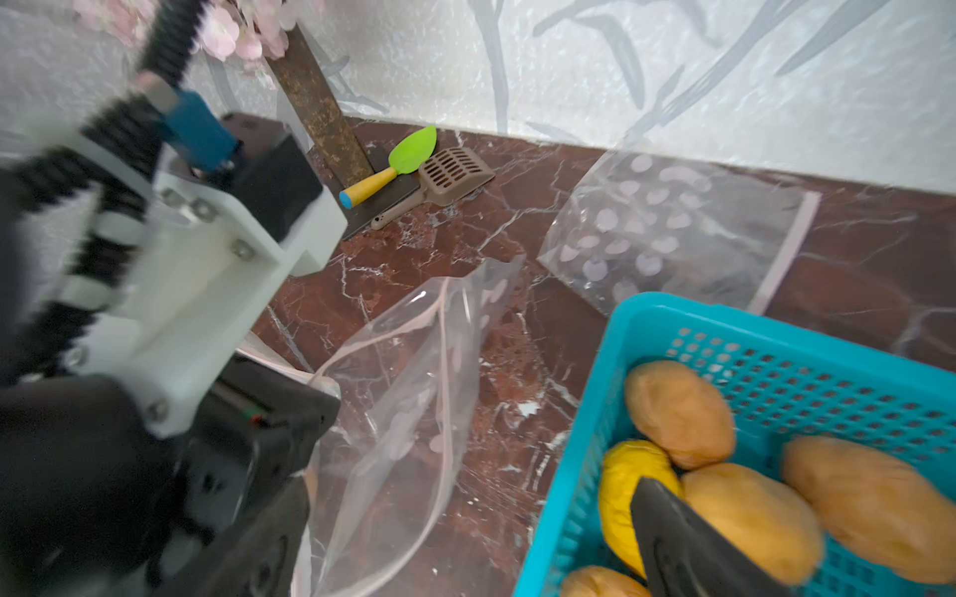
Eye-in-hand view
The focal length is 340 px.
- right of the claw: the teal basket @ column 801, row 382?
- yes
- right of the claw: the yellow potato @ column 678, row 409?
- yes
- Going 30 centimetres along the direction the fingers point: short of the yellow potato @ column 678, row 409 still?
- no
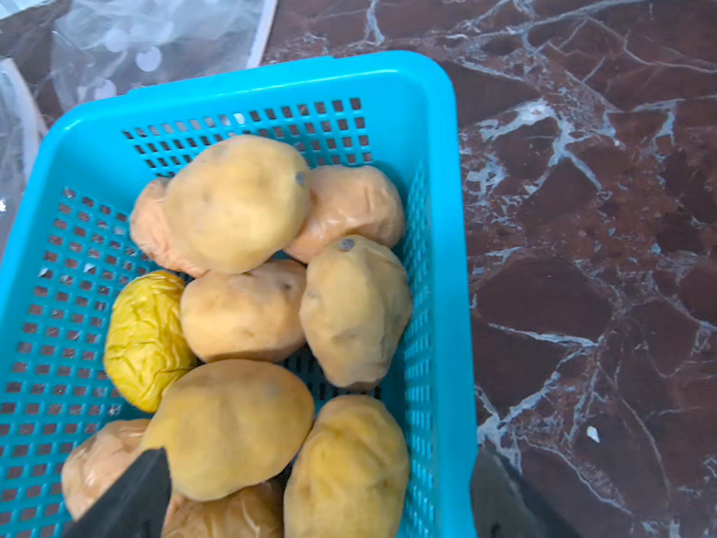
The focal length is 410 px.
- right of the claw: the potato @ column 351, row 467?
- yes
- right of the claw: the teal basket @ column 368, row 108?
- yes
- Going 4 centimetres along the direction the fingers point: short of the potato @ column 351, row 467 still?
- yes
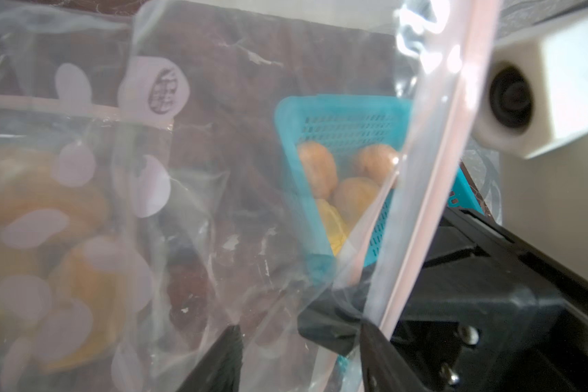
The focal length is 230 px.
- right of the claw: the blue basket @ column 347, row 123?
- yes
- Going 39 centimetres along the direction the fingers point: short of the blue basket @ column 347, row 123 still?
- no
